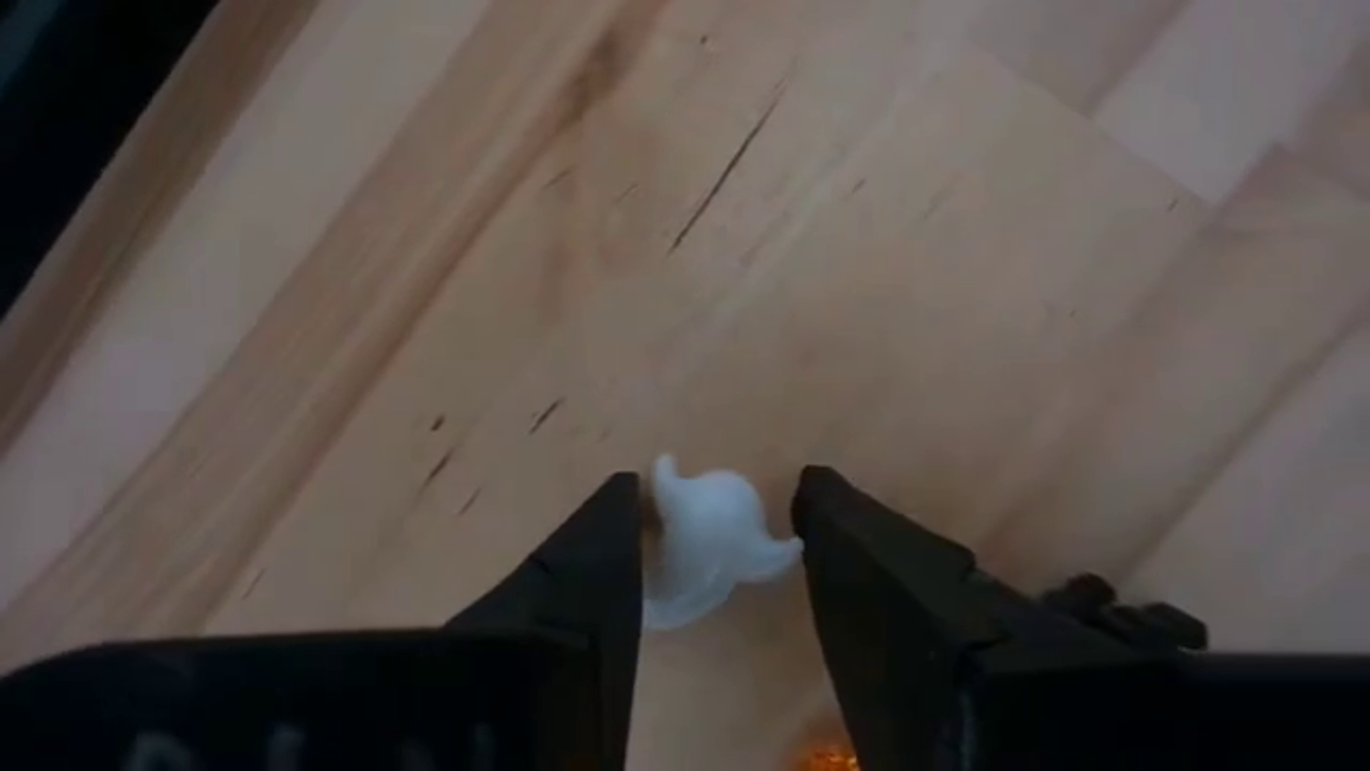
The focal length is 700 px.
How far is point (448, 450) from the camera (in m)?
0.107
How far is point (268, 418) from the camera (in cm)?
11.0
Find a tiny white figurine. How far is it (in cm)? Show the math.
Location: (720, 549)
Endpoints: (661, 542), (802, 552)
Span in pixels = √((802 − 661)² + (552 − 542)²) = 141 px
True span ≈ 2.1 cm
Depth = focal length × true span ÷ span in pixels = 700 × 2.1 ÷ 141 = 10.4 cm
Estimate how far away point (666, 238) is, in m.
0.102
